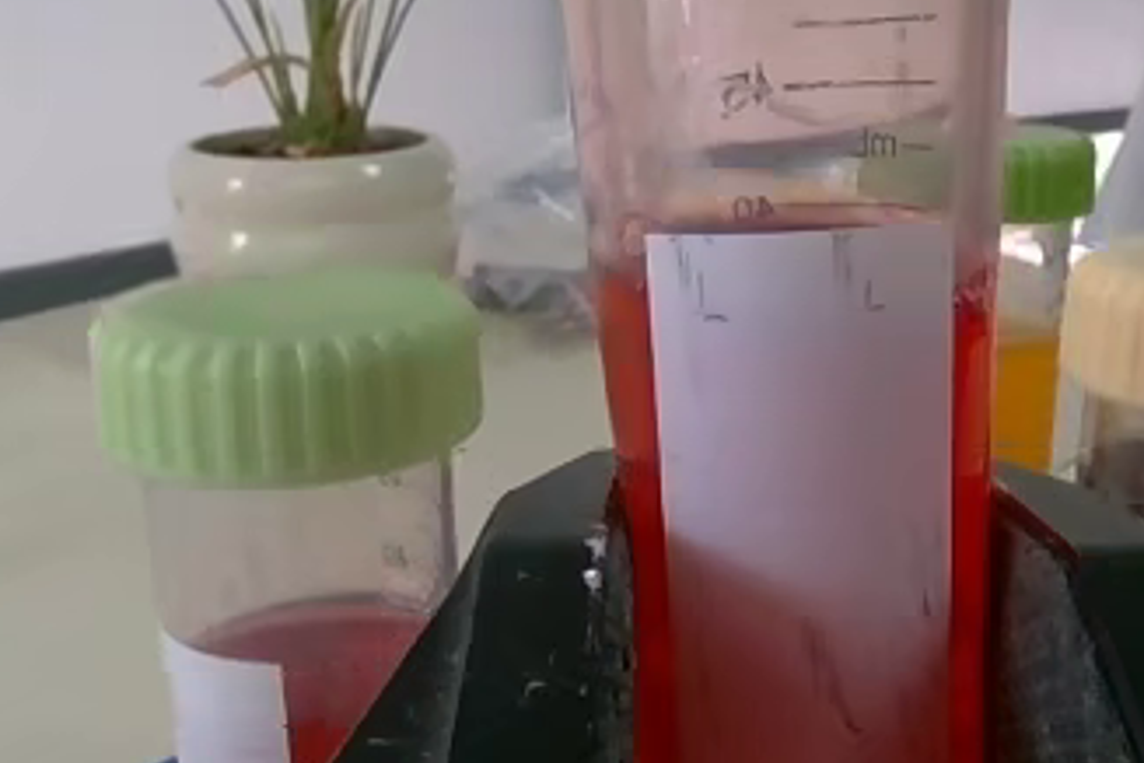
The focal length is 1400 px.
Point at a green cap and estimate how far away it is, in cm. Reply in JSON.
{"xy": [323, 376], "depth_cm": 11.6}
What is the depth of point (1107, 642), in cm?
7.0
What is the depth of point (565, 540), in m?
0.079
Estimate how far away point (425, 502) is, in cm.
12.4
